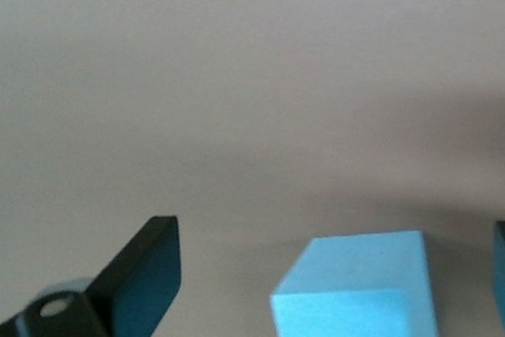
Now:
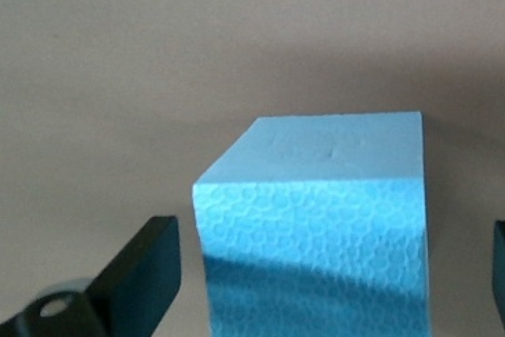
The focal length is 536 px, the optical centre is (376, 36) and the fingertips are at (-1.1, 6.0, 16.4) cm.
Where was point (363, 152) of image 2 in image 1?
[375, 267]
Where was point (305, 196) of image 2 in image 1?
[336, 303]
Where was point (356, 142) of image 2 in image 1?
[373, 259]
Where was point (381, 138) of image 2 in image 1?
[389, 255]
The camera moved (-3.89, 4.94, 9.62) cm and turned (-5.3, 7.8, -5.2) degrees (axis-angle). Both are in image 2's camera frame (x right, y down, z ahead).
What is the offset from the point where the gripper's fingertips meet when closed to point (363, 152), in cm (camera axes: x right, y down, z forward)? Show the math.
In image 1: (375, 267)
Lens distortion: small
With the camera's turn undone = (375, 267) rotated by (5.3, -7.8, 5.2) degrees = (285, 208)
Disparity in x = 285 - 363 = -78 px
Pixels from centre = 285 - 376 = -91 px
Depth = (focal length * move right - pixels from centre * move ahead) / disparity = (536 * (-3.89) - (-91) * 9.62) / (-78) = (-2085.04 - (-875.42)) / (-78) = -1209.62 / (-78) = 15.5 cm
Right of the camera = (x - centre x) * depth / focal length = (363 - 376) * 15.5 / 536 = -0.4 cm
Down from the camera = (y - centre y) * depth / focal length = (152 - 36) * 15.5 / 536 = 3.4 cm
From the fingertips = (right, down, depth) - fingertips = (-0.4, 3.4, 15.5) - (-1.1, 6.0, 16.4) = (0.7, -2.6, -0.9) cm
Between the fingers? no
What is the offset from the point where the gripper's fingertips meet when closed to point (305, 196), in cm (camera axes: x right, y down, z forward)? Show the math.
In image 1: (336, 303)
Lens distortion: small
With the camera's turn undone = (336, 303) rotated by (5.3, -7.8, 5.2) degrees = (243, 241)
Disparity in x = 243 - 305 = -62 px
Pixels from centre = 243 - 376 = -133 px
Depth = (focal length * move right - pixels from centre * move ahead) / disparity = (536 * (-3.89) - (-133) * 9.62) / (-62) = (-2085.04 - (-1279.46)) / (-62) = -805.58 / (-62) = 13.0 cm
Right of the camera = (x - centre x) * depth / focal length = (305 - 376) * 13.0 / 536 = -1.7 cm
Down from the camera = (y - centre y) * depth / focal length = (196 - 36) * 13.0 / 536 = 3.9 cm
From the fingertips = (right, down, depth) - fingertips = (-1.7, 3.9, 13.0) - (-1.1, 6.0, 16.4) = (-0.6, -2.1, -3.4) cm
Between the fingers? no
